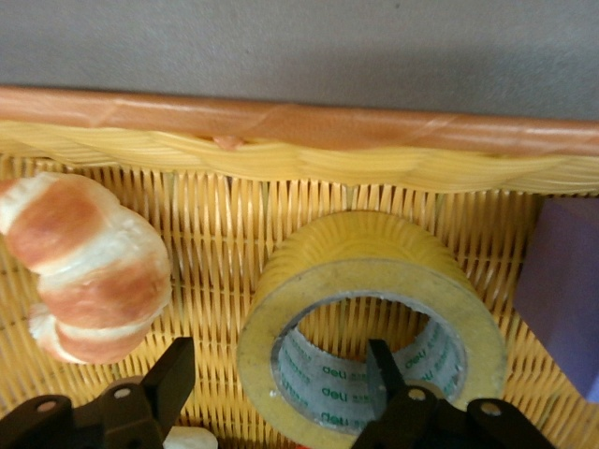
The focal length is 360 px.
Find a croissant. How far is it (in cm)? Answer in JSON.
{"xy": [98, 257], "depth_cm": 14.7}
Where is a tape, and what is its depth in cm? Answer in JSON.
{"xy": [309, 392], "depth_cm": 18.1}
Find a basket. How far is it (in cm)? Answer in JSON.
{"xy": [226, 177], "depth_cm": 17.5}
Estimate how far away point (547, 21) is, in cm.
14.5
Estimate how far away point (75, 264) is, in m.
0.14
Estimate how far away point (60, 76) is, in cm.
16.5
